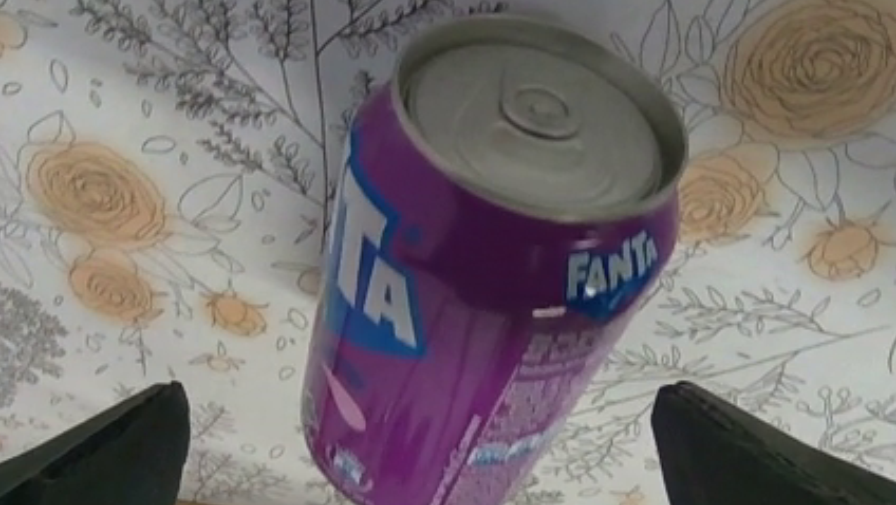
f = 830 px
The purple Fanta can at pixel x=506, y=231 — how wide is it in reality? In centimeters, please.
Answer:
My estimate is 5.9 cm.
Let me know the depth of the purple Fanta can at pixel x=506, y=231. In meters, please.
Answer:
0.132 m, roughly.
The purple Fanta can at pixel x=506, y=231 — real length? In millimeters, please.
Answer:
I make the purple Fanta can at pixel x=506, y=231 about 116 mm.
